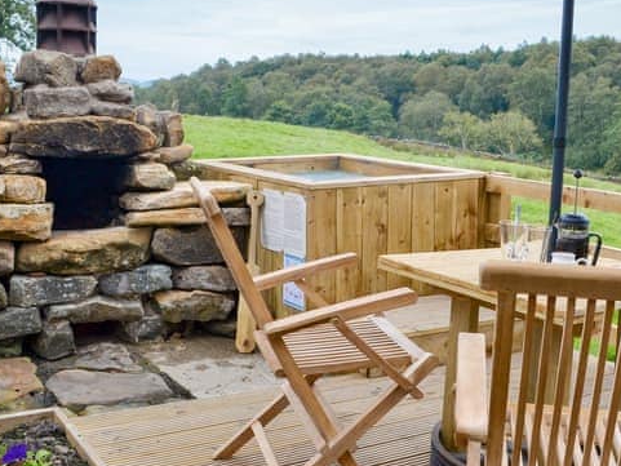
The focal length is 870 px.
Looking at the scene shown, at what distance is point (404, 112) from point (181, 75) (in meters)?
1.51

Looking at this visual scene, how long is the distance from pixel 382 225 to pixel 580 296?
2872 millimetres

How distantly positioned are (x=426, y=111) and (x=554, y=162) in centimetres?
281

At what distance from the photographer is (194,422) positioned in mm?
3307

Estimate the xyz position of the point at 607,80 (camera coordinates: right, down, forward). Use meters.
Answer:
(1.80, -0.92, 5.40)

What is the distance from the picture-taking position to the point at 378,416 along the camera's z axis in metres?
2.52

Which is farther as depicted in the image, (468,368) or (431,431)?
(431,431)

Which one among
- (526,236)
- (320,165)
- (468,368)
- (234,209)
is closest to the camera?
(468,368)

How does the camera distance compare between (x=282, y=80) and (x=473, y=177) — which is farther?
(x=282, y=80)

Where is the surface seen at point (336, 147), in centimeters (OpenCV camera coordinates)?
(17, -55, 565)

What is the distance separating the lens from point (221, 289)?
4.53m

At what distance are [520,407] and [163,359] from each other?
2.91 m

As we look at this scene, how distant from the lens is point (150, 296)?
4.47 m

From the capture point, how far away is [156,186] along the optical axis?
4.41 m

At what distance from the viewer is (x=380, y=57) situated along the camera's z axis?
239 inches

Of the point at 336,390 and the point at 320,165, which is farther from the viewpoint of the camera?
the point at 320,165

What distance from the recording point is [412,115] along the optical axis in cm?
582

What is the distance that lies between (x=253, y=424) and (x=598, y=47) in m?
3.70

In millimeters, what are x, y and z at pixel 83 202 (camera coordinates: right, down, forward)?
(-1253, -171, 4776)

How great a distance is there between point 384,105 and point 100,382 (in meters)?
3.02

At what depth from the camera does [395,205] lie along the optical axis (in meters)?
4.27

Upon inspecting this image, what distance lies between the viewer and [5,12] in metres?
6.21

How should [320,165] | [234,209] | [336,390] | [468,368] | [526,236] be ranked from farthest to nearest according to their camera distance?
[320,165]
[234,209]
[336,390]
[526,236]
[468,368]
